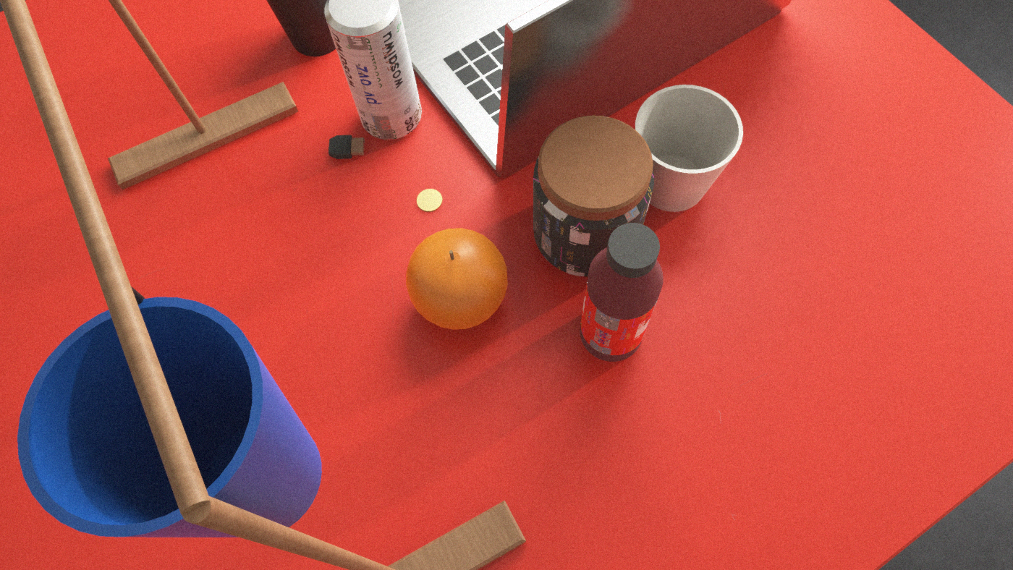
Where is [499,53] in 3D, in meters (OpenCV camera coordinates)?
(-0.006, -0.203, 0.674)

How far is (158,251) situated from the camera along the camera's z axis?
620 mm

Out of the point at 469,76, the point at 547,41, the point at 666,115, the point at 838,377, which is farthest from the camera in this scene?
the point at 469,76

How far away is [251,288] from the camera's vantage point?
60.4 centimetres

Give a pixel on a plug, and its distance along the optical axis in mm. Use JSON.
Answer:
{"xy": [346, 147], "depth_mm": 644}

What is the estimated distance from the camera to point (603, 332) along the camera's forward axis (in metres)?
0.52

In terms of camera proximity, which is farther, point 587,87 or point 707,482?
point 587,87

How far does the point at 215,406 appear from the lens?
0.948ft

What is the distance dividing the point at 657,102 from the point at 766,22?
19.6 centimetres

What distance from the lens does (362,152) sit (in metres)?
0.65

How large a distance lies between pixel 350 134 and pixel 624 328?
0.981ft

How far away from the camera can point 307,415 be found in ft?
1.84

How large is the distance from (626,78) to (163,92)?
1.345ft

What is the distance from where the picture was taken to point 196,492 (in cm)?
18.5

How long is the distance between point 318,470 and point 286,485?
4.4 centimetres

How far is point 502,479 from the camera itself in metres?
0.54

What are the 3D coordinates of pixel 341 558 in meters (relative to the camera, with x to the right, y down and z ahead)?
(-0.068, 0.112, 0.313)

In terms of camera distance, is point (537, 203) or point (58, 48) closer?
point (537, 203)
